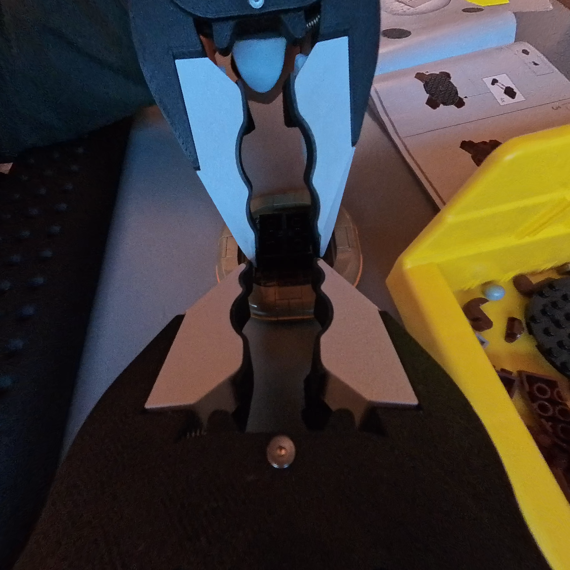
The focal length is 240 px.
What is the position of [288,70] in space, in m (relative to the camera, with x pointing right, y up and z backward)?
(0.002, 0.115, -0.128)

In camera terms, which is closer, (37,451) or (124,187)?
(37,451)

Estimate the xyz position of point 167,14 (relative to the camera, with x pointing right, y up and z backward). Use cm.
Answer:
(-4.4, 10.1, -8.9)

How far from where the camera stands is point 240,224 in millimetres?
132

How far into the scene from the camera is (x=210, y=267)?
0.586 ft

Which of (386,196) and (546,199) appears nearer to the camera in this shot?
(546,199)

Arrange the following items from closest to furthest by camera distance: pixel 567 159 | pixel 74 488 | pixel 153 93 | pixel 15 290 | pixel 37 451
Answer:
pixel 74 488 → pixel 567 159 → pixel 153 93 → pixel 37 451 → pixel 15 290

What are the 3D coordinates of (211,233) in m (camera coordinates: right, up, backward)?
(-0.058, 0.041, -0.191)

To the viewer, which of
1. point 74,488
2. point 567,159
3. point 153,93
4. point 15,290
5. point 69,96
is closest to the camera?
point 74,488

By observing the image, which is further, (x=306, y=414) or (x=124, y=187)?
(x=124, y=187)

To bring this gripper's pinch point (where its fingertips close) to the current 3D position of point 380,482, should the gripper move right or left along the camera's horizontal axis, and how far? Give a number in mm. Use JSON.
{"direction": "right", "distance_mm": 20}

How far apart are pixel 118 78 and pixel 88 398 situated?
0.237m

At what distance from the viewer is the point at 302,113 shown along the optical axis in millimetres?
109

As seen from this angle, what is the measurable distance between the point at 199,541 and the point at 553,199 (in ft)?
0.480

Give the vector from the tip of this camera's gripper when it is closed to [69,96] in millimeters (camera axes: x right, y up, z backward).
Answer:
(-170, 137, -37)

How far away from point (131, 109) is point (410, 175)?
25.1 cm

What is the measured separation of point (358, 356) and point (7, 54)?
0.301 metres

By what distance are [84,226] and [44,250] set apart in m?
0.030

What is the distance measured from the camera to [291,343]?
0.495 ft

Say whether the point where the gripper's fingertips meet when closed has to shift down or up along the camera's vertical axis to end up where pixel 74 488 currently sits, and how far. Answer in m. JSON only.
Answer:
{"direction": "down", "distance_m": 0.054}

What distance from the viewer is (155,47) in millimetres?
93

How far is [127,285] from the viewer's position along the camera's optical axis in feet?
0.584

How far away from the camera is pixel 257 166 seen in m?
0.215

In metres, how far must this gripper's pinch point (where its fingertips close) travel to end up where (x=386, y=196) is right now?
0.107

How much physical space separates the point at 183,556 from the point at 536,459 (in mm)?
109

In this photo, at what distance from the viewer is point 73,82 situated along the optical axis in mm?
183

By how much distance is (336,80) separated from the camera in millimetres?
104
